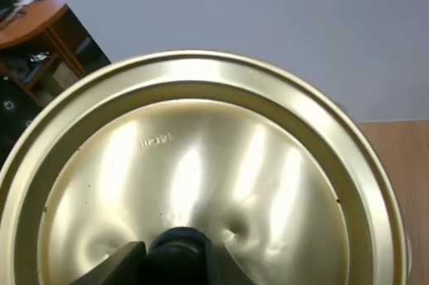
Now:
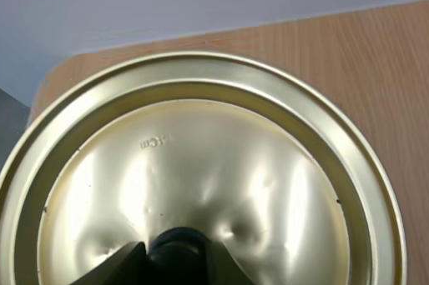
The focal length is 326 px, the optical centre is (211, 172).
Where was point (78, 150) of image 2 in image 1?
moved
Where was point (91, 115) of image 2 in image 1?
moved
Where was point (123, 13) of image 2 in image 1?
hidden
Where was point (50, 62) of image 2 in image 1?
hidden
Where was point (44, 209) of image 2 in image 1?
moved
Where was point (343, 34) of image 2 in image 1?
[403, 132]
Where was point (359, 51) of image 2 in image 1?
[412, 142]
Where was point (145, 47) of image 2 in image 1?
hidden
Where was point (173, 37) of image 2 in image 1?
hidden
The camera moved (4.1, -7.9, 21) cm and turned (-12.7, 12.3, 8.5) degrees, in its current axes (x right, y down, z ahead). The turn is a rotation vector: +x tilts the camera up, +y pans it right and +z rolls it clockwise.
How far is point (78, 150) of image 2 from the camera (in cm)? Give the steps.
Same point in image 1: it moved, so can't triangulate
Estimated depth ≈ 15.7 cm
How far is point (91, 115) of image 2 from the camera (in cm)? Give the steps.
Same point in image 1: it moved, so can't triangulate
Estimated depth ≈ 15.2 cm
